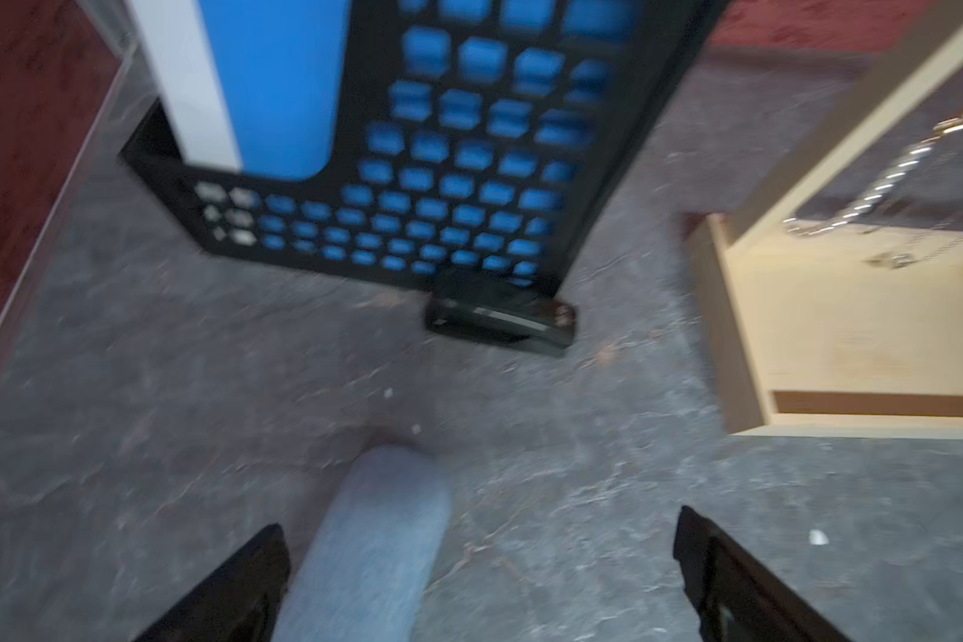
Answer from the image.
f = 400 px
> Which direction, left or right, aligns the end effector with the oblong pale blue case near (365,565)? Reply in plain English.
The lateral correction needed for the oblong pale blue case near (365,565) is to the left.
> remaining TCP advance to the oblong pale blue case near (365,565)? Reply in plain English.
Along where the gripper points, the separation between its tips and the oblong pale blue case near (365,565) is 6.1 cm.
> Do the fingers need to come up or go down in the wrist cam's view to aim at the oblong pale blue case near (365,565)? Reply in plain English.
Going by the hand-eye camera, the hand must shift toward the oblong pale blue case near (365,565) down.
